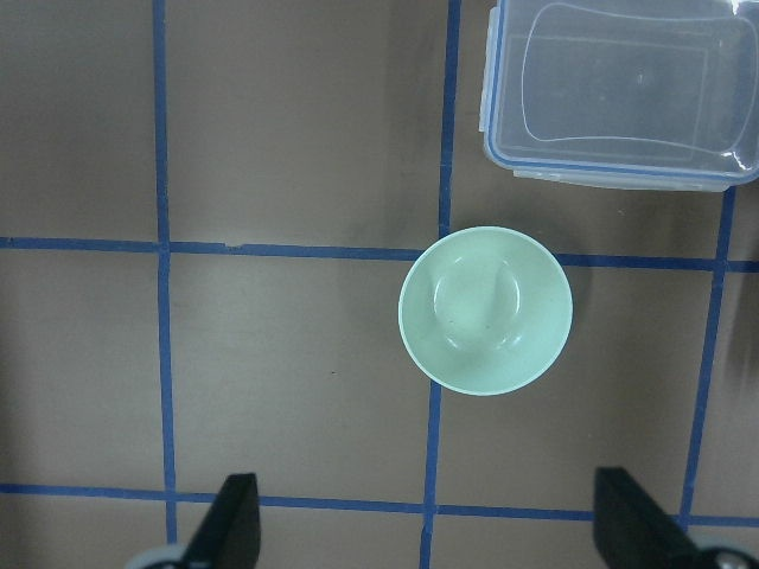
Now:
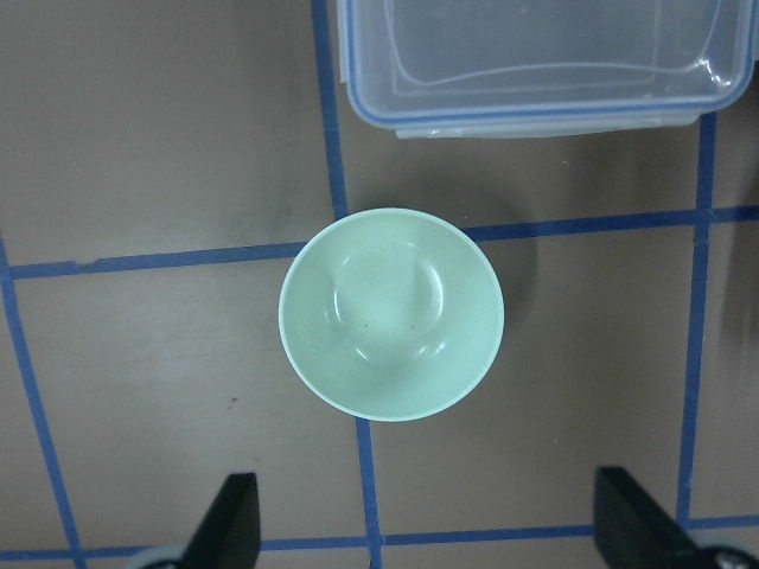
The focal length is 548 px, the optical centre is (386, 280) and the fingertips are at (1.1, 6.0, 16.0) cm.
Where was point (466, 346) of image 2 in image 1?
[536, 343]
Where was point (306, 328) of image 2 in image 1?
[413, 316]
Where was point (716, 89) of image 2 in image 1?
[742, 170]
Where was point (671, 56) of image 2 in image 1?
[710, 142]
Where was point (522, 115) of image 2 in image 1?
[607, 170]
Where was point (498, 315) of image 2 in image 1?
[566, 321]
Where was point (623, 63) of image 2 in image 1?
[678, 143]
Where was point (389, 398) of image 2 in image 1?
[471, 377]
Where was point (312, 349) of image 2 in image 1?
[414, 333]
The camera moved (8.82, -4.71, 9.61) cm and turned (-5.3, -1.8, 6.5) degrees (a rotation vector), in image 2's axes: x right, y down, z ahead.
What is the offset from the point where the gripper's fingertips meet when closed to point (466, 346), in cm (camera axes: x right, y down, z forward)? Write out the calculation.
Same point in image 1: (536, 343)
Lens distortion: small
Corrected for the turn = (536, 343) rotated by (5.3, 1.8, -6.5) degrees = (557, 274)
Disparity in x = 557 - 466 = 91 px
Pixels from centre = 557 - 386 = 171 px
Depth = (focal length * move right - pixels from centre * move ahead) / disparity = (548 * 8.82 - 171 * 9.61) / 91 = (4833.36 - 1643.31) / 91 = 3190.05 / 91 = 35.1 cm
Right of the camera = (x - centre x) * depth / focal length = (466 - 386) * 35.1 / 548 = 5.1 cm
Down from the camera = (y - centre y) * depth / focal length = (346 - 280) * 35.1 / 548 = 4.2 cm
Offset = (right, down, depth) - fingertips = (5.1, 4.2, 35.1) - (1.1, 6.0, 16.0) = (4.0, -1.8, 19.1) cm
Is that point where the fingertips would close? no
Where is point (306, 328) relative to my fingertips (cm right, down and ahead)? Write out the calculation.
Same point in image 1: (413, 316)
Lens distortion: small
Corrected for the turn = (413, 316) rotated by (5.3, 1.8, -6.5) degrees = (431, 261)
Disparity in x = 431 - 306 = 125 px
Pixels from centre = 431 - 386 = 45 px
Depth = (focal length * move right - pixels from centre * move ahead) / disparity = (548 * 8.82 - 45 * 9.61) / 125 = (4833.36 - 432.45) / 125 = 4400.91 / 125 = 35.2 cm
Right of the camera = (x - centre x) * depth / focal length = (306 - 386) * 35.2 / 548 = -5.1 cm
Down from the camera = (y - centre y) * depth / focal length = (328 - 280) * 35.2 / 548 = 3.1 cm
Offset = (right, down, depth) - fingertips = (-5.1, 3.1, 35.2) - (1.1, 6.0, 16.0) = (-6.2, -2.9, 19.2) cm
Is that point where the fingertips would close? no
